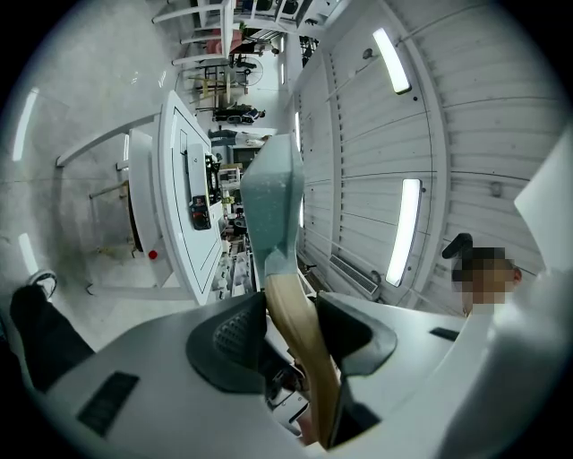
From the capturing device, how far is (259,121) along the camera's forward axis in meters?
4.43

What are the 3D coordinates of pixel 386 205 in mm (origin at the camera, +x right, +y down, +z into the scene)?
(1489, -341, 1793)

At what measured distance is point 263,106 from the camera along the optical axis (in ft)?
13.91

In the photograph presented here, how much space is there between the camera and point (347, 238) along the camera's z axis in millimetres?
2752

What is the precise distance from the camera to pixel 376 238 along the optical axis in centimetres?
204.0

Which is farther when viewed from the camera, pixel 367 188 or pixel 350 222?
pixel 350 222

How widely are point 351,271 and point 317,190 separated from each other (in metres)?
2.36

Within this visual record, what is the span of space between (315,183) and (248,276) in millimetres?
3013

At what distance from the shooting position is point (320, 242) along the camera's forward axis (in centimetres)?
382.8

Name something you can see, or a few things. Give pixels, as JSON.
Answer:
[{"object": "handle", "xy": [299, 344]}, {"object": "pan", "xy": [273, 194]}]

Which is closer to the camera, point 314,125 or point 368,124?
point 368,124

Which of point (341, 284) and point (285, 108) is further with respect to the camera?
point (285, 108)

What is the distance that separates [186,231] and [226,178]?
530.1 centimetres

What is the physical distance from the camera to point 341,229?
291.9cm

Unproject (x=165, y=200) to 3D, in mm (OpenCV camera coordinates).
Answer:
(-372, -83, 318)

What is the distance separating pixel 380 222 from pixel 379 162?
95.8 cm

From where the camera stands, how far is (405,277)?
1.50 meters

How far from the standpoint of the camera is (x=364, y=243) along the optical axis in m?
2.30
